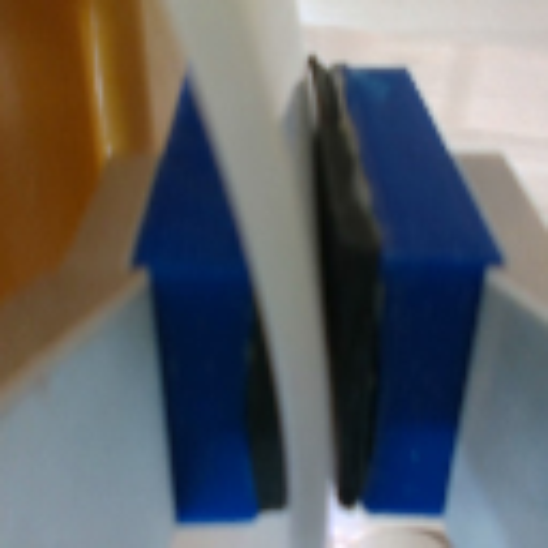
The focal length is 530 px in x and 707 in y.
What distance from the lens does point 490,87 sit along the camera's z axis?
0.944 feet

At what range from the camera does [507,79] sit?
0.285m

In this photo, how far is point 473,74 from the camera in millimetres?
287

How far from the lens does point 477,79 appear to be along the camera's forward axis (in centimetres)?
28.8
